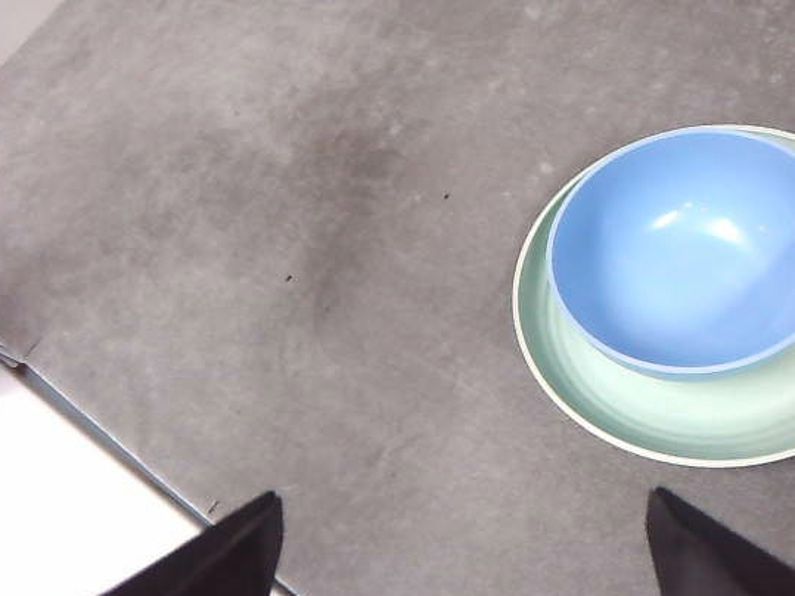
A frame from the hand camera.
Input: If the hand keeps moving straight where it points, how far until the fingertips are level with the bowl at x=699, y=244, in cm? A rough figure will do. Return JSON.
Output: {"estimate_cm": 27}
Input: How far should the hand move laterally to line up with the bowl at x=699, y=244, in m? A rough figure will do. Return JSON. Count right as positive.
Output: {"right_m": 0.13}
